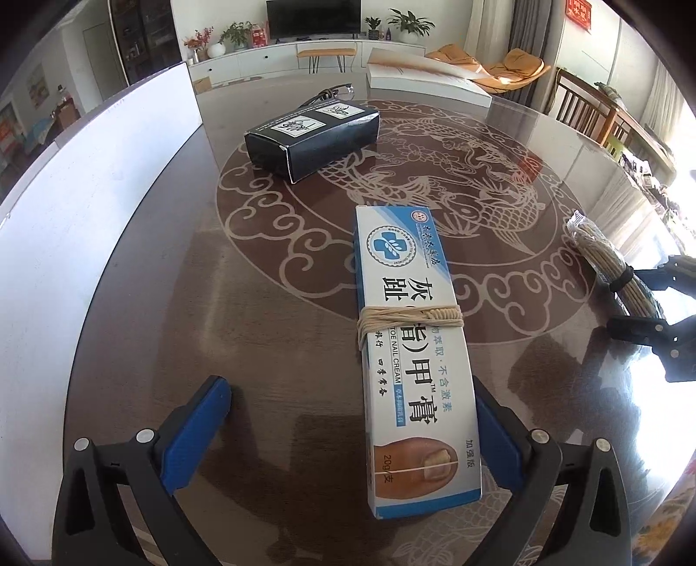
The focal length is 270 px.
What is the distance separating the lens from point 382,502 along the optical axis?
0.07m

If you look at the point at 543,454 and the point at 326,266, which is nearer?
the point at 543,454

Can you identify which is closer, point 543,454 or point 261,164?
point 543,454

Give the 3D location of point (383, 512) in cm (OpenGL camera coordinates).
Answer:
(1.5, -7.0, -6.9)

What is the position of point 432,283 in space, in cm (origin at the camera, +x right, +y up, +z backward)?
(4.0, 0.8, -11.2)

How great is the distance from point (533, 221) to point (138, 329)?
29.6cm

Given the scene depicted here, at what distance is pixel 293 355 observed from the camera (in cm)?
12.3

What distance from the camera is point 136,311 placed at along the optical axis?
0.14m

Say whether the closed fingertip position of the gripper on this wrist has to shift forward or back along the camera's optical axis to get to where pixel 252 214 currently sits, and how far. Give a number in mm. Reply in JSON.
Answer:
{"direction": "forward", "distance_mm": 39}

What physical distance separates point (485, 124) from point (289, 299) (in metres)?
0.35

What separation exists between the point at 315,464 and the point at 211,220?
16.6 cm

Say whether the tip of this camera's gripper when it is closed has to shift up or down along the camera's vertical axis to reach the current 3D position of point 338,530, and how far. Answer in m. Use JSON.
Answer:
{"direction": "down", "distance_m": 0.062}

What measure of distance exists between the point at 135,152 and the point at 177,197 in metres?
0.07

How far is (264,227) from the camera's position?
0.16 m

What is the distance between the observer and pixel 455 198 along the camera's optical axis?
17.8 cm

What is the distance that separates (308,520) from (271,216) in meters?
0.17

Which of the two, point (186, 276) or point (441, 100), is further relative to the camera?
point (441, 100)

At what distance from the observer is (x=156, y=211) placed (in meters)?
0.18

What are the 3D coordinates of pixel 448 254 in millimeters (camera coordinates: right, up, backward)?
(65, 29, -151)

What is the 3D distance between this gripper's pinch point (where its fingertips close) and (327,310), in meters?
0.03

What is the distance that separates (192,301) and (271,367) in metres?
0.06

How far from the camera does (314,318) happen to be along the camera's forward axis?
132mm

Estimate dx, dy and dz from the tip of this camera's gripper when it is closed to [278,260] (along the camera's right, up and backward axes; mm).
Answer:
(-35, 59, -19)

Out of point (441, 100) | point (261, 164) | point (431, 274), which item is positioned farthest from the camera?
point (441, 100)

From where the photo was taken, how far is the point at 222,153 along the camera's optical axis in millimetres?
219

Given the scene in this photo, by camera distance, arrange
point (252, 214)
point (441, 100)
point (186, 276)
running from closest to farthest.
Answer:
point (186, 276), point (252, 214), point (441, 100)

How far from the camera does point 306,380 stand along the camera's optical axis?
0.383 feet
